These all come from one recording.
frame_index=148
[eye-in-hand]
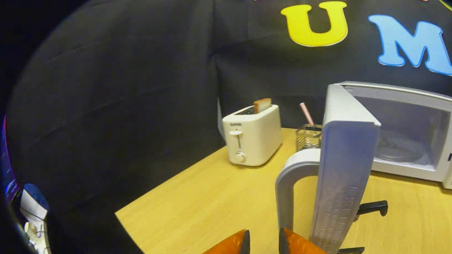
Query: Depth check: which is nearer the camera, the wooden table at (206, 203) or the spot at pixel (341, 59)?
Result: the wooden table at (206, 203)
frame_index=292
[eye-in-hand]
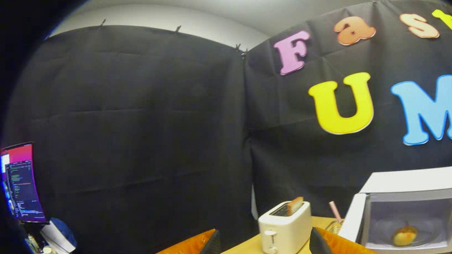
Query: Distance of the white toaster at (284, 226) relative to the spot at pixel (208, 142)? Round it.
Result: 64 centimetres
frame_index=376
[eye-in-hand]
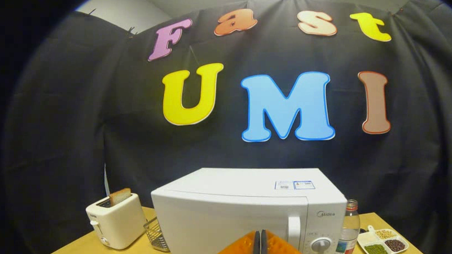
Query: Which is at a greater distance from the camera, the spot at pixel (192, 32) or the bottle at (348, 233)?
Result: the spot at pixel (192, 32)
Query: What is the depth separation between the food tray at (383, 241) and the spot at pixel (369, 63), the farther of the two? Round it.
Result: 30 centimetres
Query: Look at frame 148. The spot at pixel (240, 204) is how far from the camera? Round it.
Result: 36 centimetres
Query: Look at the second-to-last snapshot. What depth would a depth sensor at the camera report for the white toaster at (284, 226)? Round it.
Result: 39 centimetres
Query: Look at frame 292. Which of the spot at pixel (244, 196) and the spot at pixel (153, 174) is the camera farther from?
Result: the spot at pixel (244, 196)
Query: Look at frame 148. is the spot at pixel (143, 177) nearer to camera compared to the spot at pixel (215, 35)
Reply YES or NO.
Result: YES
